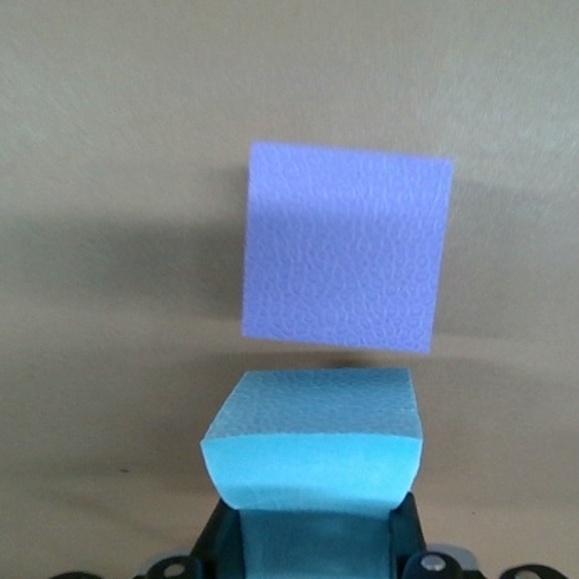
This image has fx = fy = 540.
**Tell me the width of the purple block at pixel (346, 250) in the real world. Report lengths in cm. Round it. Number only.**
6

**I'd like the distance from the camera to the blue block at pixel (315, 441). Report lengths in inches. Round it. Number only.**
6

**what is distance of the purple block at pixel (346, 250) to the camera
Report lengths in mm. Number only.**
158

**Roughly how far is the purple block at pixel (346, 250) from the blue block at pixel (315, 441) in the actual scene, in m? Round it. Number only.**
0.06

